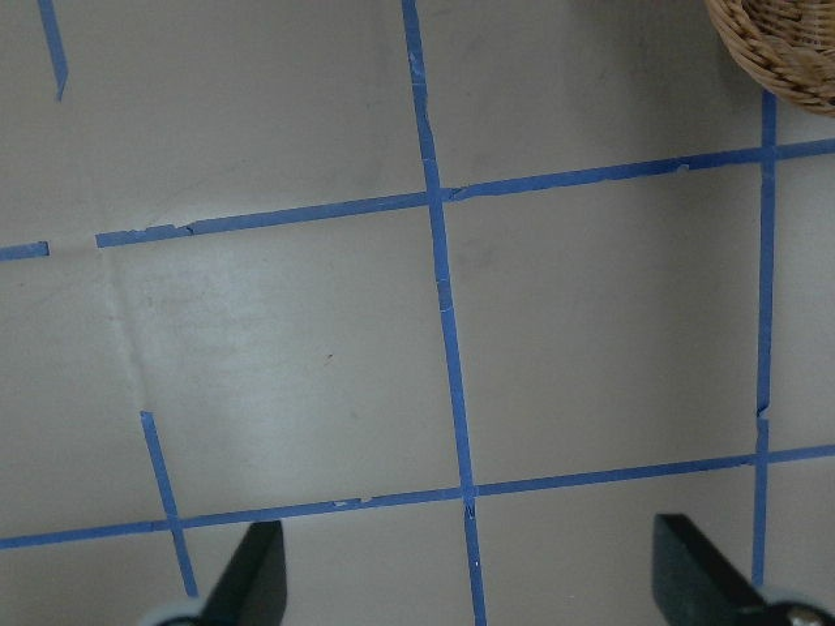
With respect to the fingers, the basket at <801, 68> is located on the right.
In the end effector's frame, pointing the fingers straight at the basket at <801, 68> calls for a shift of 0.21m right and 0.18m up.
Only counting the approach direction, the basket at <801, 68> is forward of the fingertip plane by 0.21m.
